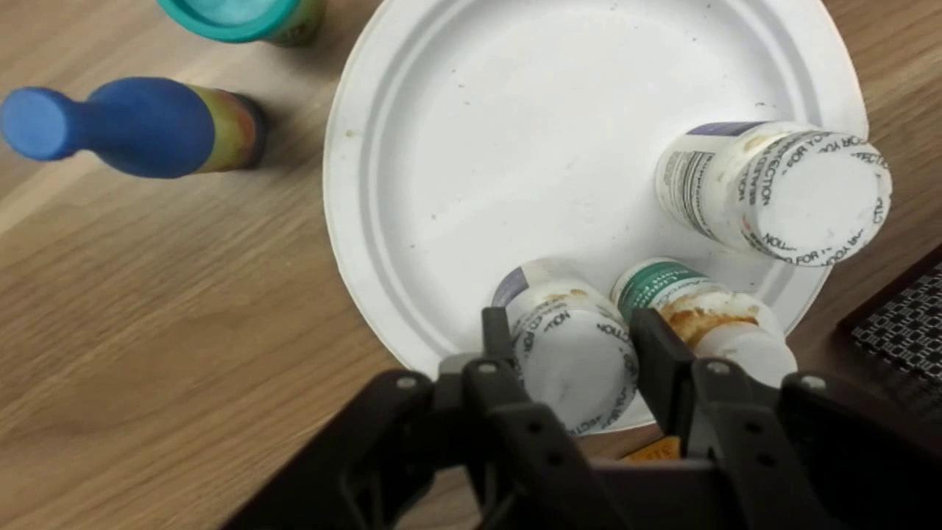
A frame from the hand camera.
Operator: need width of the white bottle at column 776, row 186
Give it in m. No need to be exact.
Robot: 0.04 m.
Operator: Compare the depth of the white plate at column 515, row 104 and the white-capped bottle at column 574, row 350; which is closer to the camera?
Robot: The white-capped bottle.
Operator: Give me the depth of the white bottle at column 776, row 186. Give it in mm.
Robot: 158 mm.
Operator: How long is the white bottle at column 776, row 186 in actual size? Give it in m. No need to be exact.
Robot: 0.09 m.
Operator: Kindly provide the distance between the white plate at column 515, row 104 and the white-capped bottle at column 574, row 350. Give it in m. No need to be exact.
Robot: 0.12 m.
